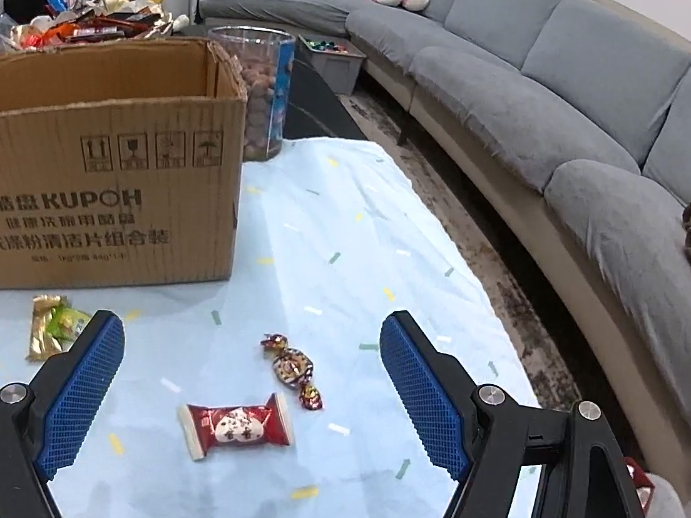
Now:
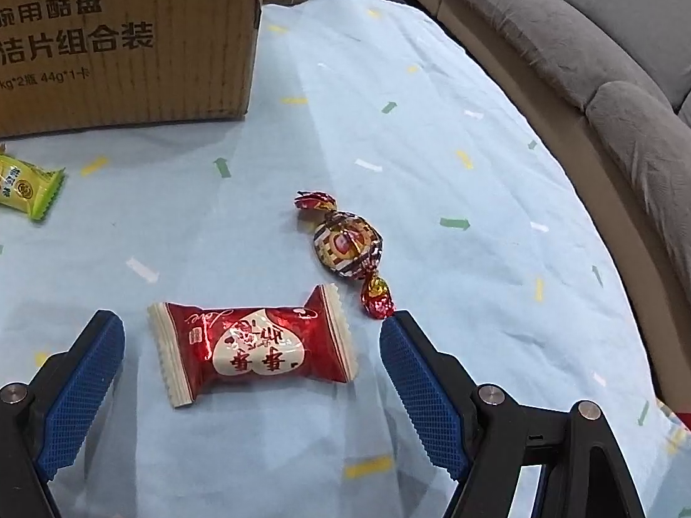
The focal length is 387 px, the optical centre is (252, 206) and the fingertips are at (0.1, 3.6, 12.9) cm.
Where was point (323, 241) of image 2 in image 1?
[278, 366]
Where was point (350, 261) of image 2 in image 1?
[293, 378]
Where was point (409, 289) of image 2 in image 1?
[335, 391]
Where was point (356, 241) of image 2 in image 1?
[295, 368]
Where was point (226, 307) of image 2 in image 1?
[221, 406]
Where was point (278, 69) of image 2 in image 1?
[254, 231]
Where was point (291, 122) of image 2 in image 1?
[261, 281]
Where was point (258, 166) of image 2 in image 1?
[239, 316]
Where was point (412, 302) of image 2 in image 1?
[337, 398]
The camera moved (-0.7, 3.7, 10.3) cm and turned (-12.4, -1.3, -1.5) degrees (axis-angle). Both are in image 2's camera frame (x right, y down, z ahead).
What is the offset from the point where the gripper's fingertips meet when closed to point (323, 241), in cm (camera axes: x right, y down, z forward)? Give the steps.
Match in image 1: (278, 366)
Lens distortion: small
With the camera's turn undone = (278, 366) rotated by (12.4, 1.3, 1.5) degrees = (282, 276)
Disparity in x = 282 - 323 = -41 px
Pixels from centre = 282 - 252 = 30 px
Depth = (focal length * move right - pixels from centre * move ahead) / disparity = (387 * (-0.7) - 30 * 10.3) / (-41) = (-270.9 - 309) / (-41) = -579.9 / (-41) = 14.1 cm
Right of the camera = (x - centre x) * depth / focal length = (323 - 252) * 14.1 / 387 = 2.6 cm
Down from the camera = (y - centre y) * depth / focal length = (241 - 206) * 14.1 / 387 = 1.3 cm
From the fingertips = (right, down, depth) - fingertips = (2.6, 1.3, 14.1) - (0.1, 3.6, 12.9) = (2.5, -2.3, 1.2) cm
Between the fingers? no
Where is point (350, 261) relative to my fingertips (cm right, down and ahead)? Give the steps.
Match in image 1: (293, 378)
Lens distortion: small
With the camera's turn undone = (293, 378) rotated by (12.4, 1.3, 1.5) degrees = (296, 286)
Disparity in x = 296 - 350 = -54 px
Pixels from centre = 296 - 252 = 44 px
Depth = (focal length * move right - pixels from centre * move ahead) / disparity = (387 * (-0.7) - 44 * 10.3) / (-54) = (-270.9 - 453.2) / (-54) = -724.1 / (-54) = 13.4 cm
Right of the camera = (x - centre x) * depth / focal length = (350 - 252) * 13.4 / 387 = 3.4 cm
Down from the camera = (y - centre y) * depth / focal length = (261 - 206) * 13.4 / 387 = 1.9 cm
From the fingertips = (right, down, depth) - fingertips = (3.4, 1.9, 13.4) - (0.1, 3.6, 12.9) = (3.3, -1.7, 0.5) cm
Between the fingers? maybe
